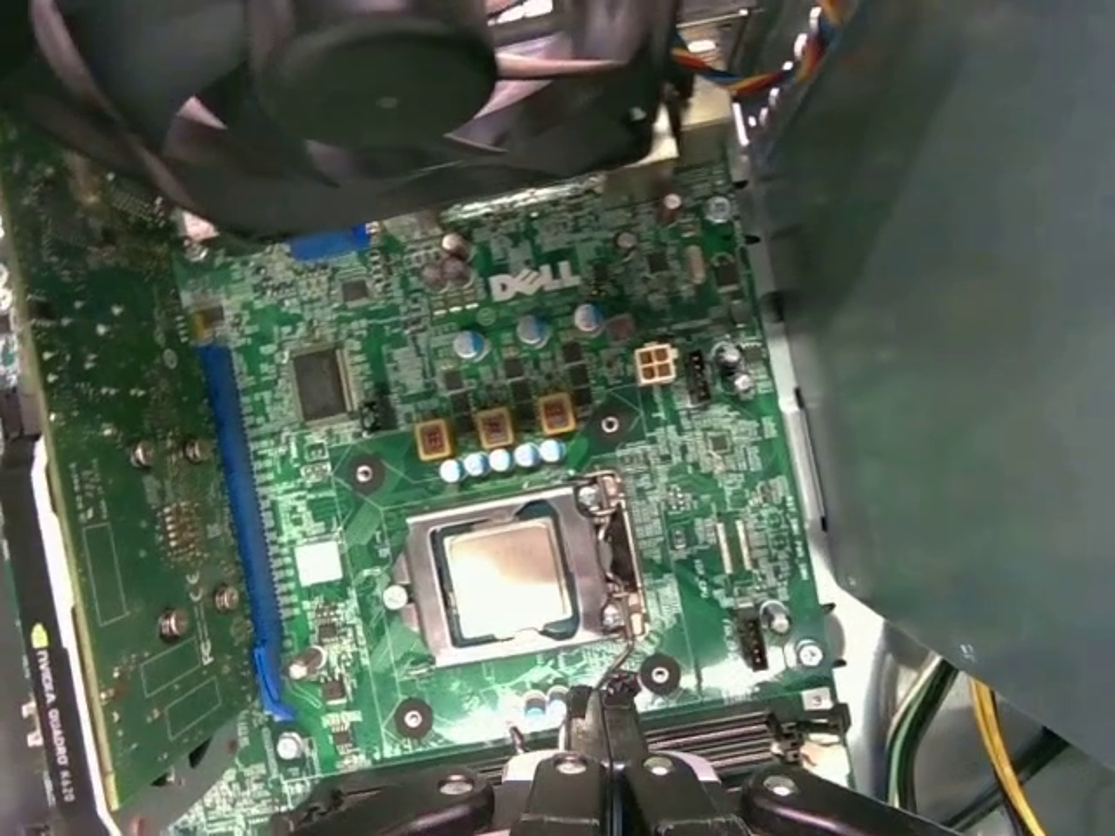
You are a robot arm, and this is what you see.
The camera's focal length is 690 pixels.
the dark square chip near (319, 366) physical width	1.5 centimetres.
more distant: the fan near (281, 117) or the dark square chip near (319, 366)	The dark square chip.
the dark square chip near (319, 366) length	2.1 centimetres.
